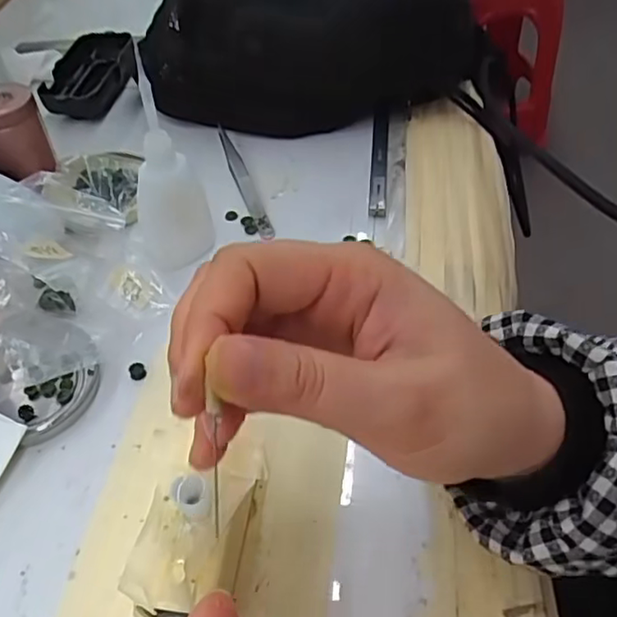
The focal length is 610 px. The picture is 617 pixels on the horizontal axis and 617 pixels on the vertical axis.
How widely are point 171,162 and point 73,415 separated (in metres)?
0.148

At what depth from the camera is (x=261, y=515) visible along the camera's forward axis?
0.262 m

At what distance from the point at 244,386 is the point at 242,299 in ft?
0.087

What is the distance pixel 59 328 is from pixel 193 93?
0.713 ft

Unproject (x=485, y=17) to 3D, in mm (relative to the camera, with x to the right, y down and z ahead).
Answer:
(419, -690, 1527)

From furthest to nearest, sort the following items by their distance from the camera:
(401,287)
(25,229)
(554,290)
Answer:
(554,290), (25,229), (401,287)

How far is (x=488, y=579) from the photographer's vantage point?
24.4 cm

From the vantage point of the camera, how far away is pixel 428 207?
0.399m

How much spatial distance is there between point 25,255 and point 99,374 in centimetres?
7.8

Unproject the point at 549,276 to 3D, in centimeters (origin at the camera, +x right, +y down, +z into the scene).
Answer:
(21.8, -2.8, 56.7)

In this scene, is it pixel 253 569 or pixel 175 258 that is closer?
pixel 253 569

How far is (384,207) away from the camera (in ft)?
1.307

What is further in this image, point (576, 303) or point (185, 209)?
point (576, 303)

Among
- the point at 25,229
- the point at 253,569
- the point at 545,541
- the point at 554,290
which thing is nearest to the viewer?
the point at 545,541

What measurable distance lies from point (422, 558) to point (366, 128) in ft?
1.043

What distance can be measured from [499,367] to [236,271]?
0.279 ft

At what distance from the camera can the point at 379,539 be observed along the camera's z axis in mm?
255

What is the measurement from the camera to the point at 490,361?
186 mm

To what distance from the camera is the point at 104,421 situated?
30.0 cm

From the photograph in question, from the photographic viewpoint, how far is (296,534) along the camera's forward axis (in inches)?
10.10

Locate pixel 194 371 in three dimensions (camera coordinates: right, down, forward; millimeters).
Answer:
(-30, 17, 157)

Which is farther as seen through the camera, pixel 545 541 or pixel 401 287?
pixel 545 541

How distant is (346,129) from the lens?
0.471m
